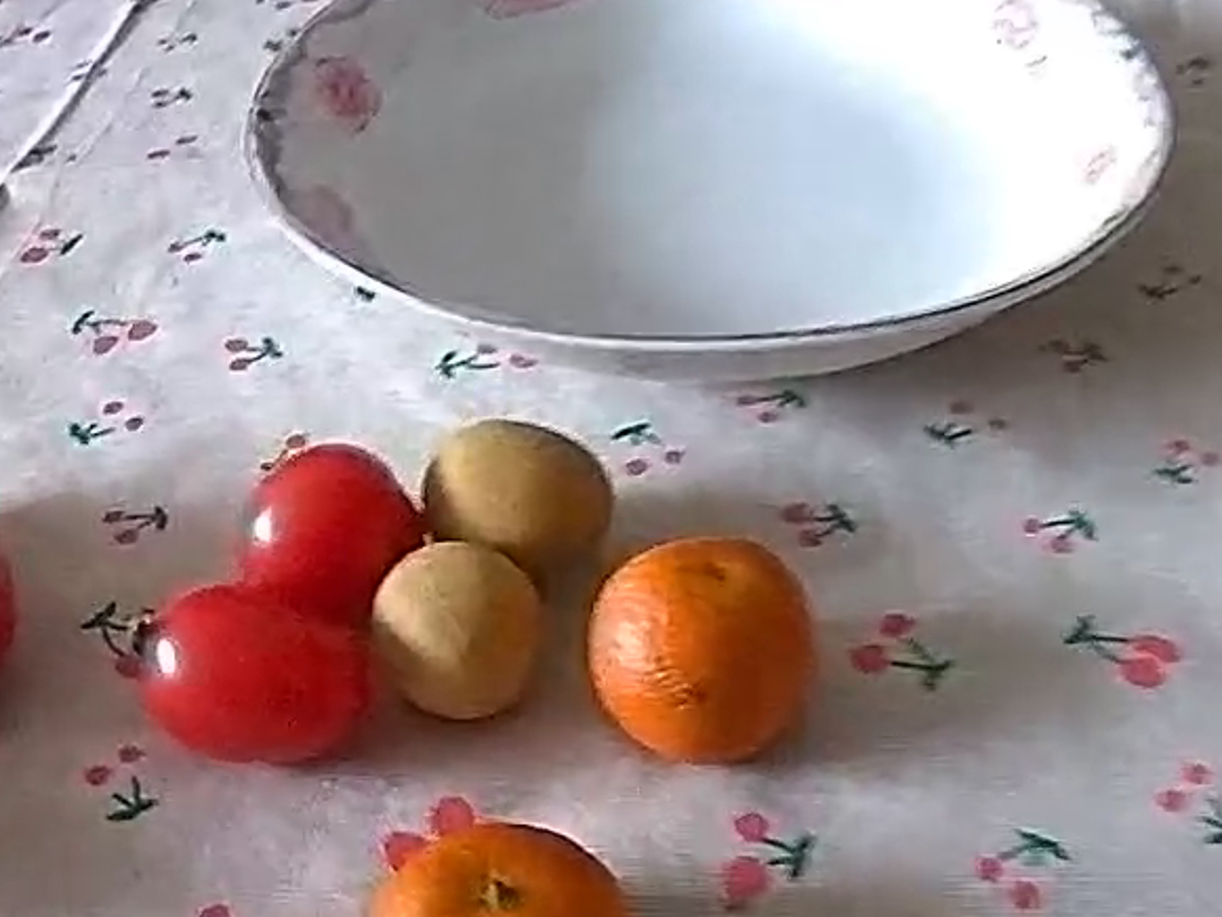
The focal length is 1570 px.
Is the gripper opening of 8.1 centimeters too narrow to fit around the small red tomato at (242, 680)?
nope
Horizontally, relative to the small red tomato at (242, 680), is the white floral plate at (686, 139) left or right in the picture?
right
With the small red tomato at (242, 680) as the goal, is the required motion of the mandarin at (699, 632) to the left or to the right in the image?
left
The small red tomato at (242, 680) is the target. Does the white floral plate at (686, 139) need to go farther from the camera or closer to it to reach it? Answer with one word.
closer
